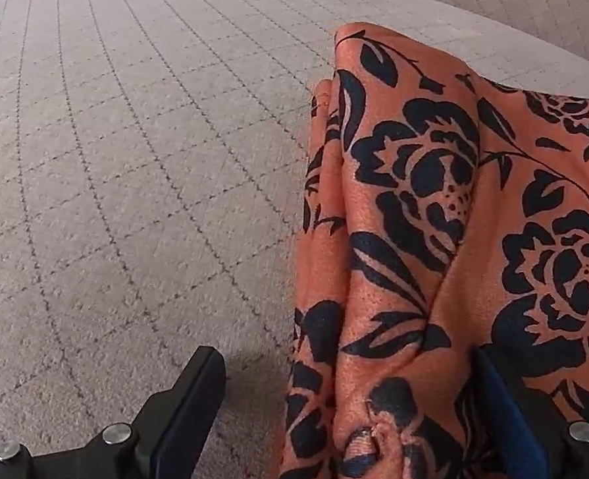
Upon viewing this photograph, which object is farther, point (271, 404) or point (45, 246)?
point (45, 246)

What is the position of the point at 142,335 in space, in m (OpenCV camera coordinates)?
(-0.057, 0.035, 0.141)

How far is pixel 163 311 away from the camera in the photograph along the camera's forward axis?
0.149 meters

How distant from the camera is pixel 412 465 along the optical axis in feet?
0.238

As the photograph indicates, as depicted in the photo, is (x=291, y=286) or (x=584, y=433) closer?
(x=584, y=433)

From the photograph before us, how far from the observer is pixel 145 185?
18.8cm

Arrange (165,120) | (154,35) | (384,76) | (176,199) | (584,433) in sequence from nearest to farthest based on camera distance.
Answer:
(584,433), (384,76), (176,199), (165,120), (154,35)

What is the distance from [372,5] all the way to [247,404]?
16.10 inches

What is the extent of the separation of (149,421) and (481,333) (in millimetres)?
93

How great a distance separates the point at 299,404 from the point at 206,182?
0.414 feet

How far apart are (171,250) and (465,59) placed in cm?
31.0

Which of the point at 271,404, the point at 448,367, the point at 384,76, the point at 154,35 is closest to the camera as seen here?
the point at 448,367

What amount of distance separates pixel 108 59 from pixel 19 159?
0.112m

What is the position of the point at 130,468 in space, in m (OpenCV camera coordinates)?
(-0.036, 0.047, 0.070)

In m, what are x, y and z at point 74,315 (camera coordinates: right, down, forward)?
(-0.088, 0.029, 0.142)

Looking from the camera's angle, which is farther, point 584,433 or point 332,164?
point 332,164

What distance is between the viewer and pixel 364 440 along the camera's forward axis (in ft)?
0.266

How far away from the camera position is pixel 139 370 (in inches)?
5.22

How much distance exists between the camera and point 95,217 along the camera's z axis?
173mm

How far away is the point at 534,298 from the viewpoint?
115mm

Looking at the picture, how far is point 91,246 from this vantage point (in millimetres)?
163

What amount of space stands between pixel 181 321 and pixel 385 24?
33.7cm

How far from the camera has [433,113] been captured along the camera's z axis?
0.145 metres
